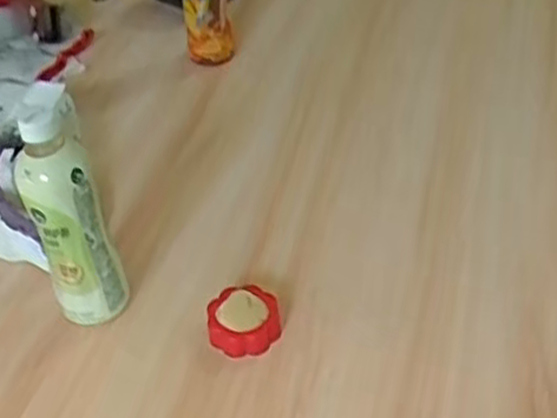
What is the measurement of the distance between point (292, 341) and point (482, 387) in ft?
0.536

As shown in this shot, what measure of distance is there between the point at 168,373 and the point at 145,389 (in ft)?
0.079

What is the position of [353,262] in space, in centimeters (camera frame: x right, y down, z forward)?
(7.4, 5.3, 74.8)

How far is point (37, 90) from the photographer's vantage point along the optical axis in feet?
2.878

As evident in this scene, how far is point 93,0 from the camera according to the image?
121.6 centimetres

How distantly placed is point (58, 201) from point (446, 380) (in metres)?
0.349

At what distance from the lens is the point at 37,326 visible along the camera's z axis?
70.1cm

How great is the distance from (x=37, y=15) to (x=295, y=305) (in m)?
0.637

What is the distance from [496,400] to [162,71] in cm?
68.6

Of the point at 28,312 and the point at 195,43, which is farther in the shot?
the point at 195,43

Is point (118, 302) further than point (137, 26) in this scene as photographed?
No

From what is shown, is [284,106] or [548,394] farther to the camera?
[284,106]

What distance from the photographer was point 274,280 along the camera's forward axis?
722mm

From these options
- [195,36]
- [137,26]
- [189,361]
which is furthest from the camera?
[137,26]

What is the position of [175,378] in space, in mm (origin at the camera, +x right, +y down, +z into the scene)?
(-90, 148, 659)

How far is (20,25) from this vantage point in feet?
3.552

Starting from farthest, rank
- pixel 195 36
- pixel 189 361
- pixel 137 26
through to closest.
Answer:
1. pixel 137 26
2. pixel 195 36
3. pixel 189 361

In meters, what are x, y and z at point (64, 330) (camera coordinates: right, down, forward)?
(-0.197, 0.111, 0.692)

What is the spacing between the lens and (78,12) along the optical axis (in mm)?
1208

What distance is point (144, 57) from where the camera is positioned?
44.17 inches

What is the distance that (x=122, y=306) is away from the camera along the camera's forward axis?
70.0 cm

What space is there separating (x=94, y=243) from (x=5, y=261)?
0.167m

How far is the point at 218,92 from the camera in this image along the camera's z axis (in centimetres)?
104.2
